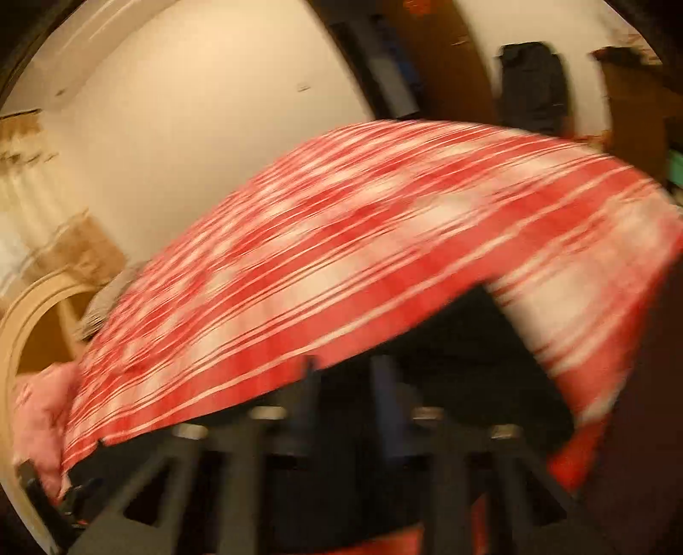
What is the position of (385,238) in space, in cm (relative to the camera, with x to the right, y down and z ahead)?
(4.6, -6.2, 29.2)

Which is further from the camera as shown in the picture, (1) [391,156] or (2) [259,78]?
(2) [259,78]

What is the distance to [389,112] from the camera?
326.9 centimetres

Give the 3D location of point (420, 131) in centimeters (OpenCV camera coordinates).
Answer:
(19.5, -41.5, 56.0)

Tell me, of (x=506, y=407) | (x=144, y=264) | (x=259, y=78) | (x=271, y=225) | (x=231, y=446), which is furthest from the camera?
(x=259, y=78)

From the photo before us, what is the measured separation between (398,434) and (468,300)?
0.124 meters

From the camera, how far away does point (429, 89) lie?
204.9cm

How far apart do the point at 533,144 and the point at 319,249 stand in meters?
0.390

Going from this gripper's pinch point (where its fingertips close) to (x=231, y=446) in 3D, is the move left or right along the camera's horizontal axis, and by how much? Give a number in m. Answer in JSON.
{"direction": "left", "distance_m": 0.033}

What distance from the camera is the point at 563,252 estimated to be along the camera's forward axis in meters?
0.160

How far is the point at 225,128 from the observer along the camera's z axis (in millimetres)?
1671

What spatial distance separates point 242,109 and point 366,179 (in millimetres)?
1975

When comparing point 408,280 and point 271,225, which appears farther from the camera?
point 271,225

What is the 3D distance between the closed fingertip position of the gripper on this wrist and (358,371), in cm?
5.5

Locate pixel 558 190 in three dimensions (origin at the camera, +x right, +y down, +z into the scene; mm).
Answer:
(235, -114, 200)

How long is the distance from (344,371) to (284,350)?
78 mm

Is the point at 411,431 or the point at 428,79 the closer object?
the point at 411,431

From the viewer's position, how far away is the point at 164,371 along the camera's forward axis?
332mm

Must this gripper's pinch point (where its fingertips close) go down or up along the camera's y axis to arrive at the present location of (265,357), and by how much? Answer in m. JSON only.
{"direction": "down", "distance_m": 0.026}

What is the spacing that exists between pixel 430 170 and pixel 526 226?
215 mm

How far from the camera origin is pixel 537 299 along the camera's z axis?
0.507ft

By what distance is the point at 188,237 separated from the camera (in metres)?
0.987

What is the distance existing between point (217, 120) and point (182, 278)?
1813 millimetres

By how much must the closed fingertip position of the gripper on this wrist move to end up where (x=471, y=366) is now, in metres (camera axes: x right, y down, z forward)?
(0.073, 0.005, 0.007)

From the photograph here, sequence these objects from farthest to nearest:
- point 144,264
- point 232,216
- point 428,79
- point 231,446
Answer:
1. point 428,79
2. point 144,264
3. point 232,216
4. point 231,446

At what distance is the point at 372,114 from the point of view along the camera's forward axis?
200.9 centimetres

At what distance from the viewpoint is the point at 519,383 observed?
0.384 ft
